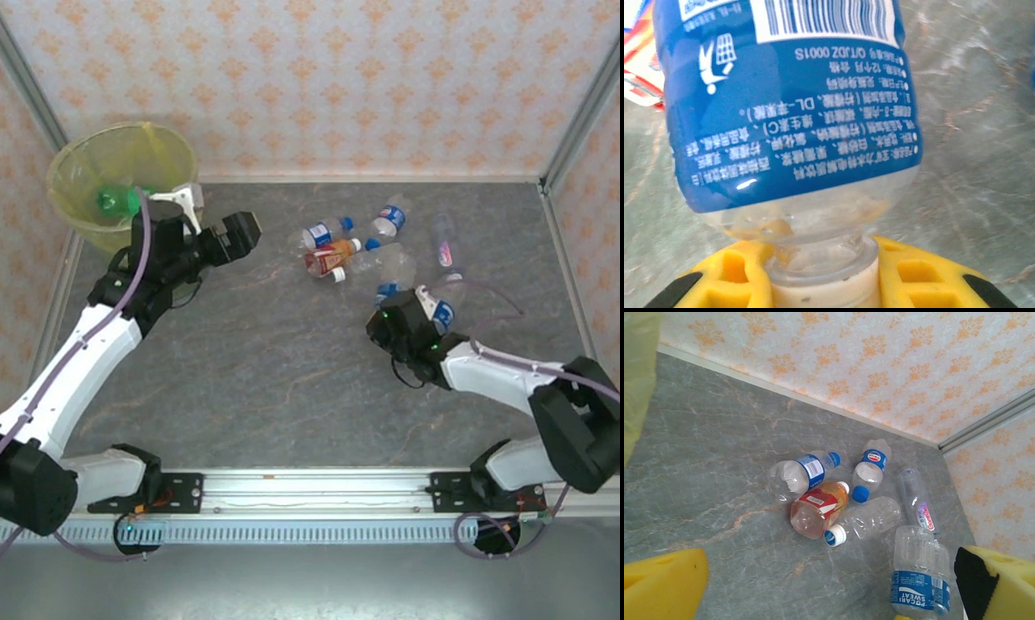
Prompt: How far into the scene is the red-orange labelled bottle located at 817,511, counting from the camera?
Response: 14.1 inches

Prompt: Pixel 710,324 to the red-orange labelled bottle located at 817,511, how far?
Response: 14.2 inches

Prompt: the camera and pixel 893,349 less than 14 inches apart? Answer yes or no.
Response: No

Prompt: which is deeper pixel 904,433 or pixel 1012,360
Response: Pixel 904,433

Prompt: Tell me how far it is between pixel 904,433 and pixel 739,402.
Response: 19.8 inches

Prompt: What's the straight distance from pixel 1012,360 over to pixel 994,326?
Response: 5.3 inches

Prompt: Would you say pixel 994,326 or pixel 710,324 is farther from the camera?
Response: Pixel 994,326

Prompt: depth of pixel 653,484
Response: 12.5 inches

